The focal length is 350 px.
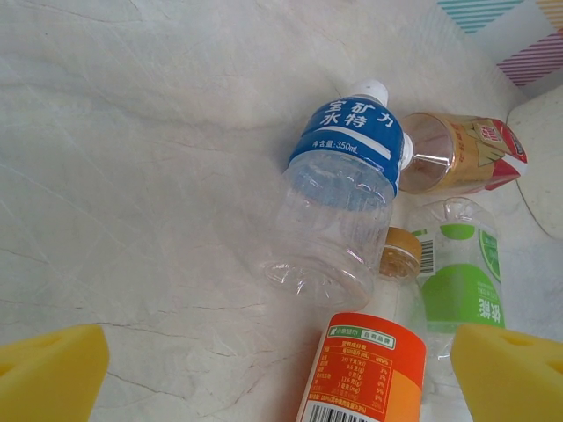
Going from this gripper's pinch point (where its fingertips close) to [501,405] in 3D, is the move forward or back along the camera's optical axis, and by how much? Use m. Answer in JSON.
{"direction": "back", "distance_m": 0.018}

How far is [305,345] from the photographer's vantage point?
20.9 centimetres

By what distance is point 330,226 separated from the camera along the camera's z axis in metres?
0.172

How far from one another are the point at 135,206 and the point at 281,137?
0.366ft

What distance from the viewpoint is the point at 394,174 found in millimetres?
197

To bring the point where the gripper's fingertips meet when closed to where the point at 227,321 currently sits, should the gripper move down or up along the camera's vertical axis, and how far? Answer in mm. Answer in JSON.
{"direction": "down", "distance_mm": 23}

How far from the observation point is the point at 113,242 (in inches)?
6.27

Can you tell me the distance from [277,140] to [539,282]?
0.425 meters

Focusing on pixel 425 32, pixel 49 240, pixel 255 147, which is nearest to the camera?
pixel 49 240

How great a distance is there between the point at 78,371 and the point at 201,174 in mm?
128

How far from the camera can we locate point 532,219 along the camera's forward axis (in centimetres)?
48.4

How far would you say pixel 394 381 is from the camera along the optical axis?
0.535 ft

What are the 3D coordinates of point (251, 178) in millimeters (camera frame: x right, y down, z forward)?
(-16, -21, 214)

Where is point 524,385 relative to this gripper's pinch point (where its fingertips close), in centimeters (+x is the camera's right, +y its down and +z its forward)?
(4.9, 0.0, -2.4)

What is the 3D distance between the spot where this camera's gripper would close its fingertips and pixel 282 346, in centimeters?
11.5

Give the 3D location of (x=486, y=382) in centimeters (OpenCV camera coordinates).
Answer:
(4.9, 4.0, 8.0)

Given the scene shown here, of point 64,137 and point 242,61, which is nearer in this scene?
point 64,137

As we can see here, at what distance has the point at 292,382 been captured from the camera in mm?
197

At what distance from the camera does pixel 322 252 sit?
0.164 m

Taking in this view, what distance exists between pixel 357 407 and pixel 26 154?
7.22 inches

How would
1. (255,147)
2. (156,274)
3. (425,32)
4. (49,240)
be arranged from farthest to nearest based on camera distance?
(425,32), (255,147), (156,274), (49,240)

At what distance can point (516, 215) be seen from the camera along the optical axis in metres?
0.455

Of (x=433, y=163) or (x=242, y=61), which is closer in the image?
(x=242, y=61)

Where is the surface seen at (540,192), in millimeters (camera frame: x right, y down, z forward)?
(358, -26, 463)

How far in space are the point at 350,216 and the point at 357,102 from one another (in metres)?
0.075

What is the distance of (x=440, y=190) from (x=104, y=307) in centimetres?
24.6
